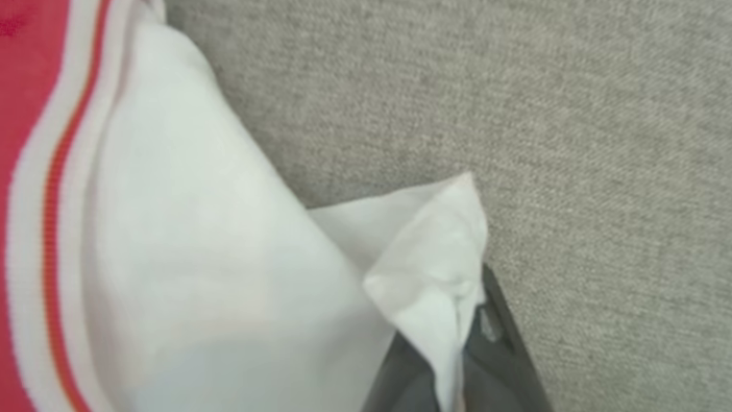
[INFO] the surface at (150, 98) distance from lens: 104 mm
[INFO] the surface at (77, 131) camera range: 106 mm
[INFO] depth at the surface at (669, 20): 101 mm
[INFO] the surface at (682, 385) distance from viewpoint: 98 mm
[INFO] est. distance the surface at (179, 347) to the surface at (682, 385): 104 mm
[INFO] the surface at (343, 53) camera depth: 105 mm
